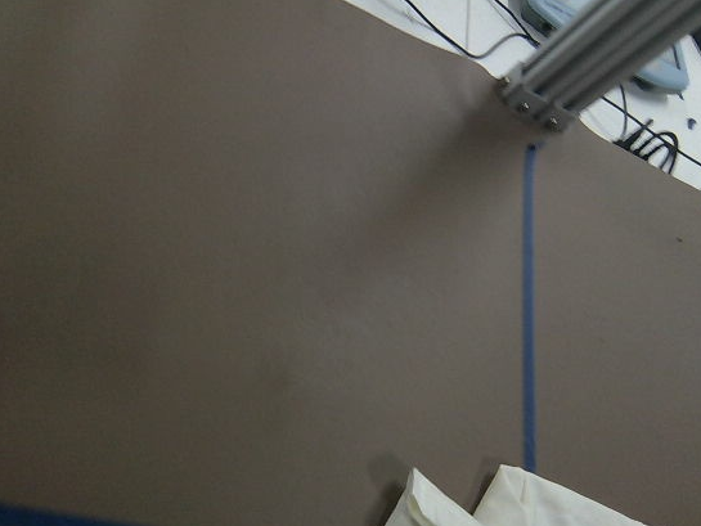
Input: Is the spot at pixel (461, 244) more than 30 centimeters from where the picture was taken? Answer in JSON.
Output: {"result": true}
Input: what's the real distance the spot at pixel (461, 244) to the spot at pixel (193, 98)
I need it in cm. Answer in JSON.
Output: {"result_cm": 20.1}
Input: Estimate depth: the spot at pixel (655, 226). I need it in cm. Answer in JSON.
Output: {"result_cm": 54.9}
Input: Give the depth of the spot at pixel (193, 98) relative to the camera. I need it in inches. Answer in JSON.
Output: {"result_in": 14.3}
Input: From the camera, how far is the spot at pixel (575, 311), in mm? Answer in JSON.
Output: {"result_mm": 450}
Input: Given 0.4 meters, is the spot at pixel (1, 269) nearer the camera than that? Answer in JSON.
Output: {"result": true}
